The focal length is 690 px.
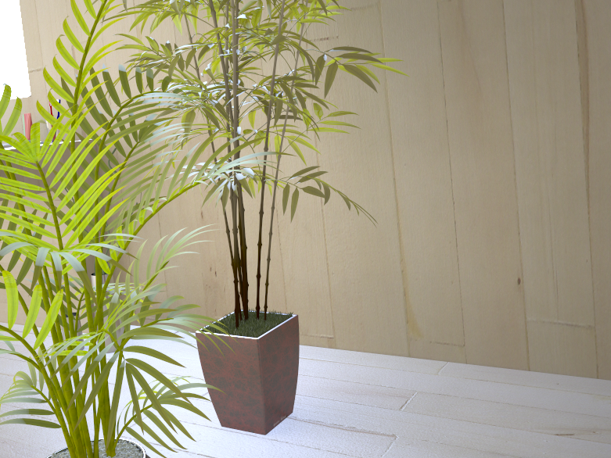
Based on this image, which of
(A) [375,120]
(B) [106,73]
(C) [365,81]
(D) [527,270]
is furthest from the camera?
(A) [375,120]

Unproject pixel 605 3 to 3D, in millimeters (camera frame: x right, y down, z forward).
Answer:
(775, -584, 1782)

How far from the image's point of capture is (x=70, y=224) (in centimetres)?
115

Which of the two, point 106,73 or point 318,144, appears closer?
point 106,73

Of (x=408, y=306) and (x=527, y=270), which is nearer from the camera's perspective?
(x=527, y=270)

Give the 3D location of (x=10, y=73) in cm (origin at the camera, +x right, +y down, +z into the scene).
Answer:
(-130, -69, 295)

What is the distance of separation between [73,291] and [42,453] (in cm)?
107

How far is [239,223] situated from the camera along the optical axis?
185 cm

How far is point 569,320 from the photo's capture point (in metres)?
2.00

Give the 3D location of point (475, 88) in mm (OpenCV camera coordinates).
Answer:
(488, -404, 1987)

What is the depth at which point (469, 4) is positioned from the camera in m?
1.95

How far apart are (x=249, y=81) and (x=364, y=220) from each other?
2.05 ft

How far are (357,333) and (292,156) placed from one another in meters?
0.63

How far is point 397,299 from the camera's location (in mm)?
2247

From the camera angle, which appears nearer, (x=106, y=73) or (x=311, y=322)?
(x=106, y=73)

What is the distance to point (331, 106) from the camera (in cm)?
222

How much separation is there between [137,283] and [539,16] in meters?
1.29

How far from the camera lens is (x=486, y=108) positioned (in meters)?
1.98

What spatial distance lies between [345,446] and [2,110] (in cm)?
112

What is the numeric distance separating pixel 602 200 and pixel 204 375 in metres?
1.16

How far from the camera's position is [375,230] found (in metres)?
2.24

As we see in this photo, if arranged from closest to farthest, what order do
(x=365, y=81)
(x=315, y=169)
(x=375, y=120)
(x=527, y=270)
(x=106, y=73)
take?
(x=106, y=73) → (x=365, y=81) → (x=527, y=270) → (x=375, y=120) → (x=315, y=169)

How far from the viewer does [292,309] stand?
2.45m
